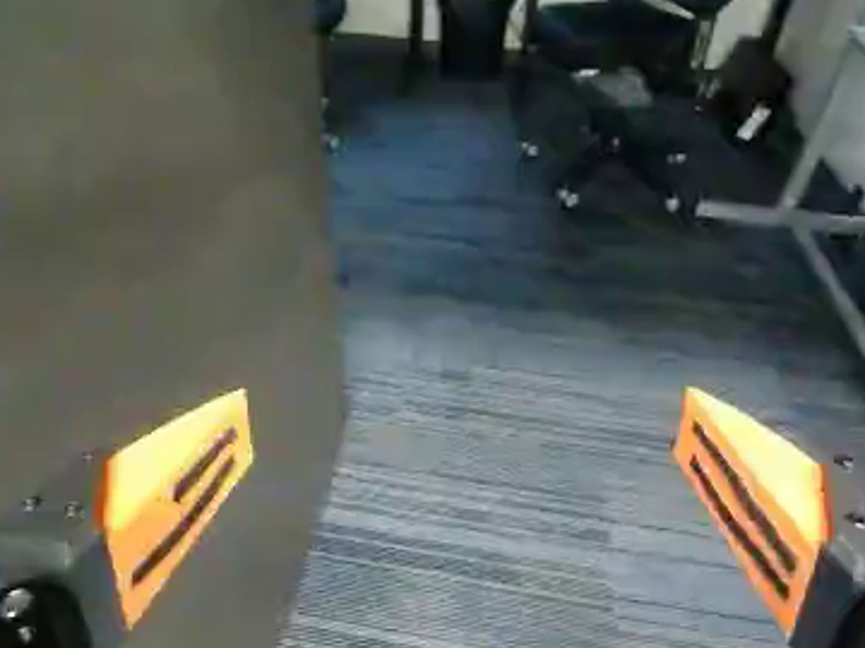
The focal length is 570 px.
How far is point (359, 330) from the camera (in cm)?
146.4
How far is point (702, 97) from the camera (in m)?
2.858
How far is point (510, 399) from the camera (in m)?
1.314
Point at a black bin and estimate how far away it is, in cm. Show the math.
Position in the image: (474, 10)
Endpoints: (440, 30), (505, 30)
Apparent size = 505 - 440 = 65 px
Real size: about 31.4 cm
Distance = focal length * real size / apparent size = 570 * 31.4 / 65 = 275.4 cm
